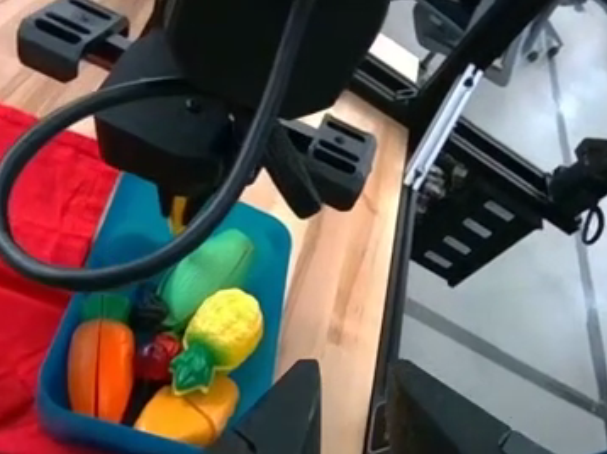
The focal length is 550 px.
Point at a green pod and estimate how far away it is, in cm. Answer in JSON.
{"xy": [212, 270], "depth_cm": 38.5}
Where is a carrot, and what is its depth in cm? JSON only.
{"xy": [102, 341], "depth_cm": 32.6}
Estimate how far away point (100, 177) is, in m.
0.430
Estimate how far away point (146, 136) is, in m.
0.206
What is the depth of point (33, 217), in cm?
38.2
